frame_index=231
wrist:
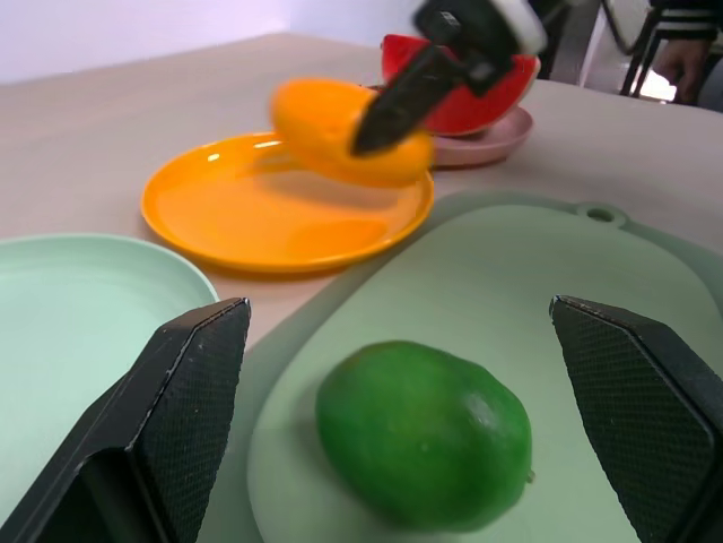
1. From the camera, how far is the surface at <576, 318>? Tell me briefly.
Approximately 9.2 cm.
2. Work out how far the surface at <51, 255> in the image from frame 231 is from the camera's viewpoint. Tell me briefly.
It's roughly 22.2 cm from the lens.
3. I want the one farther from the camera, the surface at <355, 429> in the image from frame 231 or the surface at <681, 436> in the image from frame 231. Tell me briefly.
It's the surface at <355, 429> in the image from frame 231.
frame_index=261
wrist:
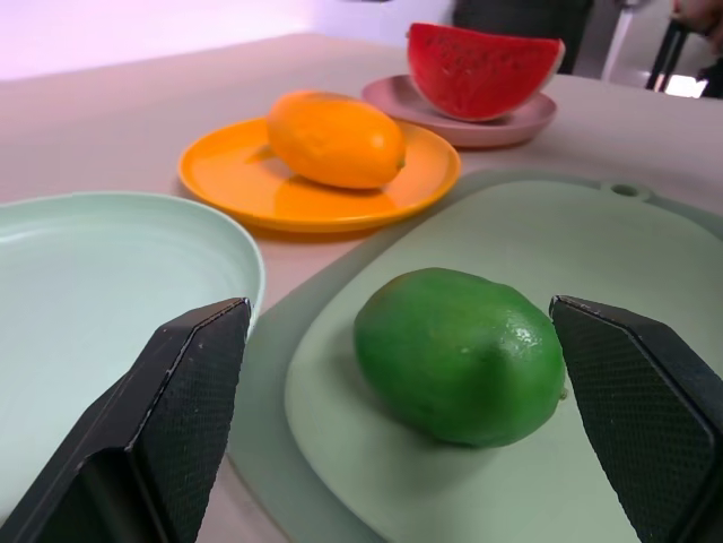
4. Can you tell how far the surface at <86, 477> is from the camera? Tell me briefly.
5.5 cm.
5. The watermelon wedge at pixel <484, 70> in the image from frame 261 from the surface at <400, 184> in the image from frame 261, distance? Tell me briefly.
Roughly 15.7 cm in a straight line.
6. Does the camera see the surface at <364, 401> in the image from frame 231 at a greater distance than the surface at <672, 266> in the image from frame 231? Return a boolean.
False
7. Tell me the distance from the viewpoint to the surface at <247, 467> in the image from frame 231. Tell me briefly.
Somewhere near 14.2 cm.
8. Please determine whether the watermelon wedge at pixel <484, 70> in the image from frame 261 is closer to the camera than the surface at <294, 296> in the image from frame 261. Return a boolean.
False
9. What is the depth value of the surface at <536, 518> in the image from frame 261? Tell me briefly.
11.7 cm from the camera.
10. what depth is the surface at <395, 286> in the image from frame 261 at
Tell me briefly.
Depth: 13.3 cm.
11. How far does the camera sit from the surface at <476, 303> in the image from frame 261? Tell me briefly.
Estimated at 12.0 cm.
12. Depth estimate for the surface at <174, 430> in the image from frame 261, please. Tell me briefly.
The depth is 6.5 cm.
